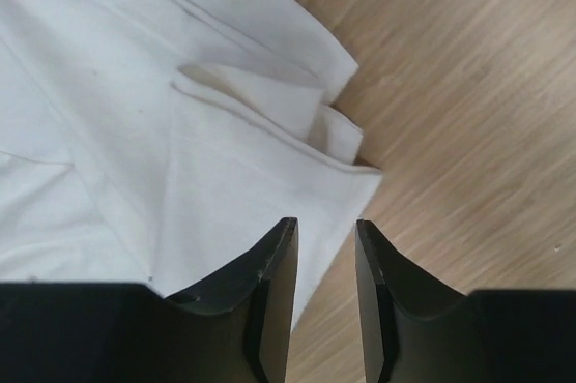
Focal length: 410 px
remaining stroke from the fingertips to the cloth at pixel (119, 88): 114 mm
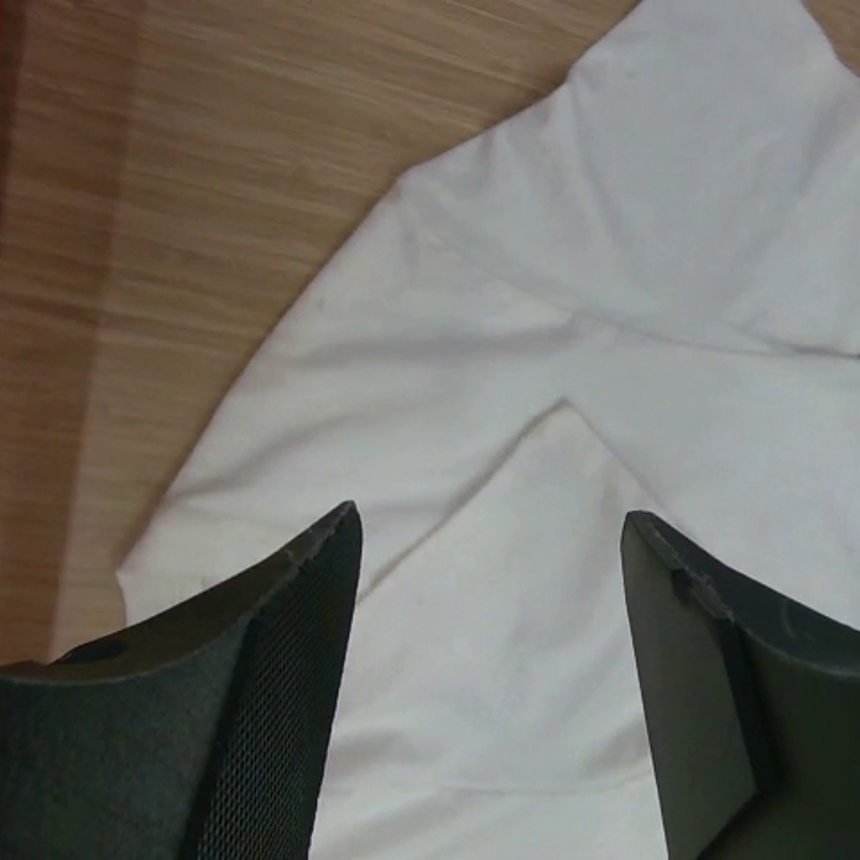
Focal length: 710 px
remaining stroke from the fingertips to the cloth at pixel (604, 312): 153 mm
